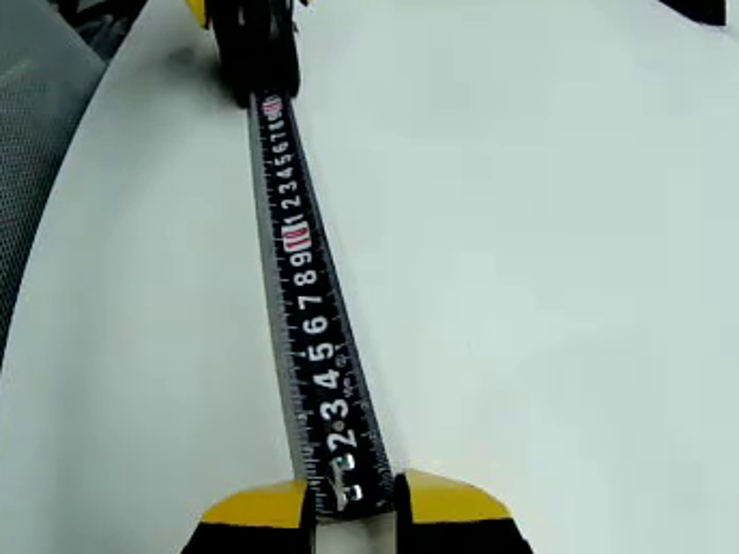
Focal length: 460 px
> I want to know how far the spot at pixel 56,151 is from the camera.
10.4 inches.
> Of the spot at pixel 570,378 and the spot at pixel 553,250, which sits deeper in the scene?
The spot at pixel 553,250.
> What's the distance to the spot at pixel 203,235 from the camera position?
7.4 inches.
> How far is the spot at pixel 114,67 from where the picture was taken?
12.5 inches.
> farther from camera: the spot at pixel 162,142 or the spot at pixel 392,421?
The spot at pixel 162,142.
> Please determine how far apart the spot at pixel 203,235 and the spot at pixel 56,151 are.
7.3 inches.
